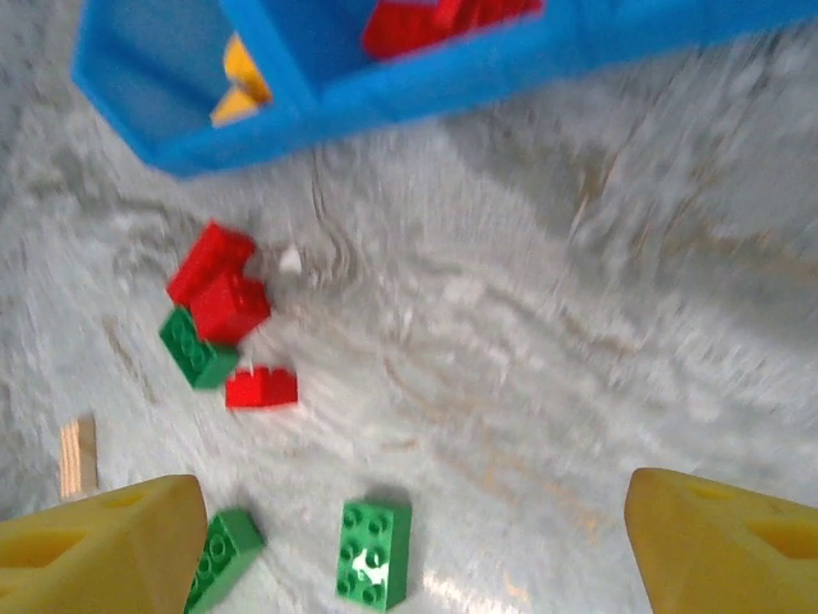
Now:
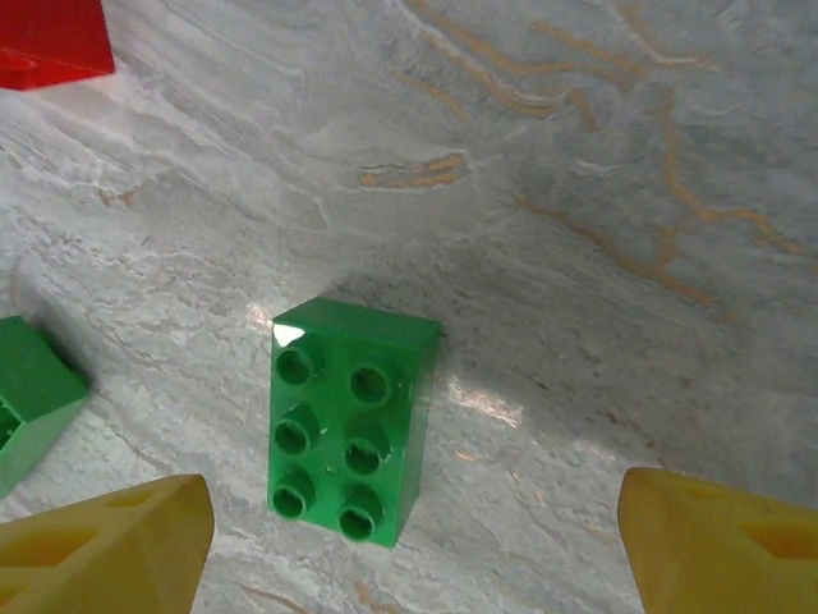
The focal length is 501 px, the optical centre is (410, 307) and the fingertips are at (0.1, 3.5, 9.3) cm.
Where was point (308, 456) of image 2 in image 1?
[351, 564]
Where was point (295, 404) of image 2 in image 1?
[348, 539]
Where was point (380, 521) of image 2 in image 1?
[378, 595]
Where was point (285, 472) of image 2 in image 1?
[342, 574]
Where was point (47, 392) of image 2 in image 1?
[248, 542]
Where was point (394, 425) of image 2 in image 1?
[384, 546]
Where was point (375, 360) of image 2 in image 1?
[377, 516]
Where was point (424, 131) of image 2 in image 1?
[403, 427]
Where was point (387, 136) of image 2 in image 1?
[391, 429]
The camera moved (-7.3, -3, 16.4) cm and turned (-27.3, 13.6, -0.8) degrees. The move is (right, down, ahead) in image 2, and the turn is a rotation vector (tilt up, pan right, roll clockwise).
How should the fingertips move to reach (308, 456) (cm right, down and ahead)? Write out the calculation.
In image 1: (351, 564)
Lens distortion: small
With the camera's turn undone = (351, 564) rotated by (27.3, -13.6, 0.8) degrees = (235, 309)
Disparity in y = 309 - 456 = -147 px
Pixels from centre = 309 - 307 = 2 px
Depth = (focal length × move down - pixels from centre × move ahead) / disparity = (501 × (-3) - 2 × 16.4) / (-147) = (-1503 - 32.8) / (-147) = -1535.8 / (-147) = 10.4 cm
Right of the camera = (x - centre x) × depth / focal length = (308 - 410) × 10.4 / 501 = -2.1 cm
Down from the camera = (y - centre y) × depth / focal length = (456 - 307) × 10.4 / 501 = 3.1 cm
From the fingertips = (right, down, depth) - fingertips = (-2.1, 3.1, 10.4) - (0.1, 3.5, 9.3) = (-2.2, -0.4, 1.1) cm
Is that point where the fingertips would close? maybe
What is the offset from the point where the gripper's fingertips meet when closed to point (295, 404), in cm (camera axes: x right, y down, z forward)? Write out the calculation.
In image 1: (348, 539)
Lens distortion: small
With the camera's turn undone = (348, 539) rotated by (27.3, -13.6, 0.8) degrees = (230, 288)
Disparity in y = 288 - 404 = -116 px
Pixels from centre = 288 - 307 = -19 px
Depth = (focal length × move down - pixels from centre × move ahead) / disparity = (501 × (-3) - (-19) × 16.4) / (-116) = (-1503 - (-311.6)) / (-116) = -1191.4 / (-116) = 10.3 cm
Right of the camera = (x - centre x) × depth / focal length = (295 - 410) × 10.3 / 501 = -2.4 cm
Down from the camera = (y - centre y) × depth / focal length = (404 - 307) × 10.3 / 501 = 2.0 cm
From the fingertips = (right, down, depth) - fingertips = (-2.4, 2.0, 10.3) - (0.1, 3.5, 9.3) = (-2.5, -1.5, 1.0) cm
Is that point where the fingertips would close? no
